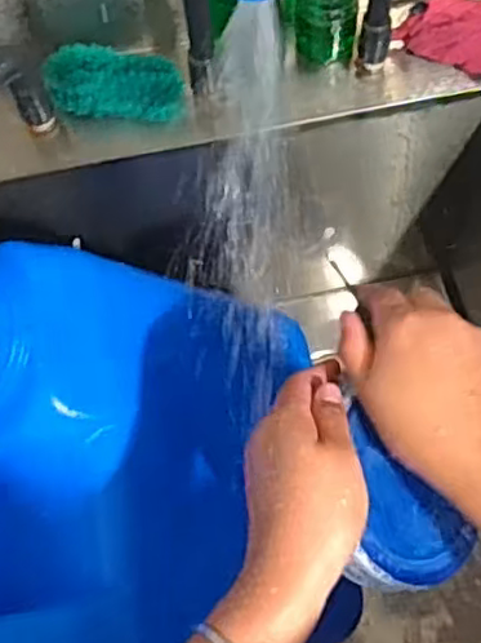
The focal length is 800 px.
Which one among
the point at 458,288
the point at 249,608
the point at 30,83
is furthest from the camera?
the point at 458,288

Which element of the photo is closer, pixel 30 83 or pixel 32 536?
pixel 32 536

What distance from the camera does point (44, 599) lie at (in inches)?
20.13

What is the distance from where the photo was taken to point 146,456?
560 millimetres

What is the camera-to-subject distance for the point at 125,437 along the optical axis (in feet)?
1.826

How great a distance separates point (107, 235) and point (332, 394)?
14.99 inches

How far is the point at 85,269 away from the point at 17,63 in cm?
17.6

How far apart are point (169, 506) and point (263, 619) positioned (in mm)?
200

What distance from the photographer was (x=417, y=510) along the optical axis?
460 mm

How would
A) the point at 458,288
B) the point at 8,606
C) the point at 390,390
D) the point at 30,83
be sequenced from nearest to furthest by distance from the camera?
1. the point at 390,390
2. the point at 8,606
3. the point at 30,83
4. the point at 458,288

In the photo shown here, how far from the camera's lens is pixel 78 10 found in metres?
0.676

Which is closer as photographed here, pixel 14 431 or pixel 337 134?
pixel 14 431

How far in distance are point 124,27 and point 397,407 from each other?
45.6cm

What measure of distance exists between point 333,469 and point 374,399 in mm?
53

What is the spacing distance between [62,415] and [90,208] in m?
0.265

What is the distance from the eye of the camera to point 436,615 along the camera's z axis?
861 millimetres

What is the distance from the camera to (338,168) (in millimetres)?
1043

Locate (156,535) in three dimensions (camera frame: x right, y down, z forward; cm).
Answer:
(-5.5, 14.1, 54.7)

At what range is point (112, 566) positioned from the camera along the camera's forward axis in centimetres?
52.6

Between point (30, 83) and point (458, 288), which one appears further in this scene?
point (458, 288)

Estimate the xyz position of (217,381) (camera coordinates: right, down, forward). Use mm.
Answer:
(-17, 44, 605)

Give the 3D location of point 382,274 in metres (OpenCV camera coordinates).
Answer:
(0.182, -0.061, 1.015)

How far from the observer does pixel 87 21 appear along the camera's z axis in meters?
0.688
